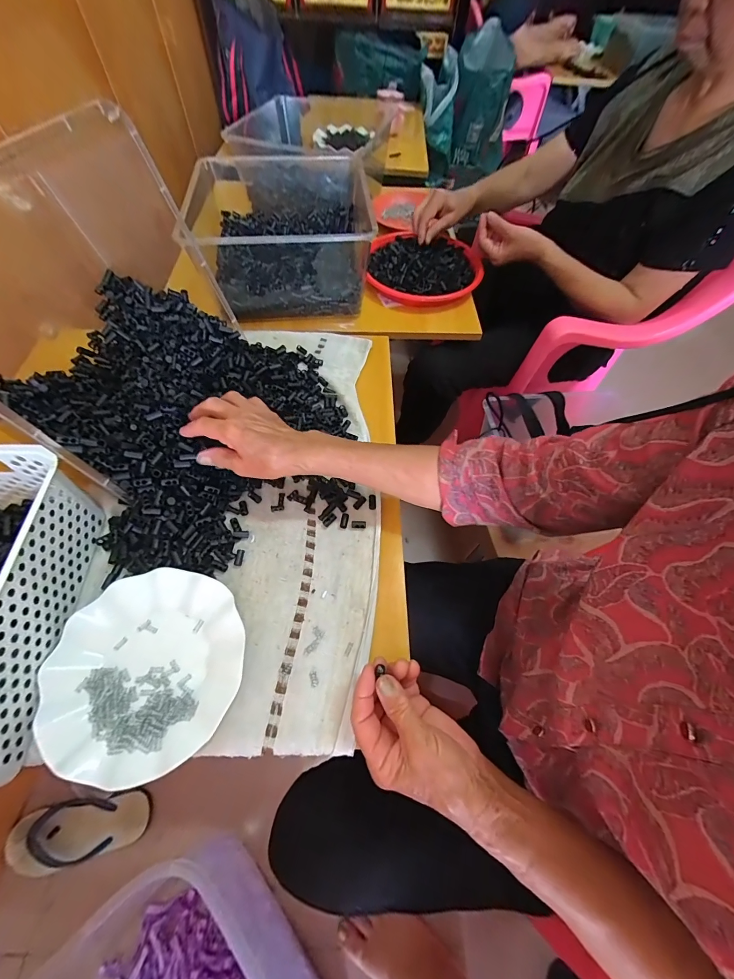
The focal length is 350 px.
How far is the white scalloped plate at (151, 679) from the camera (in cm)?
35.4
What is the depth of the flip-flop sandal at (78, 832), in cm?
64.5
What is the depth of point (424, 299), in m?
0.687
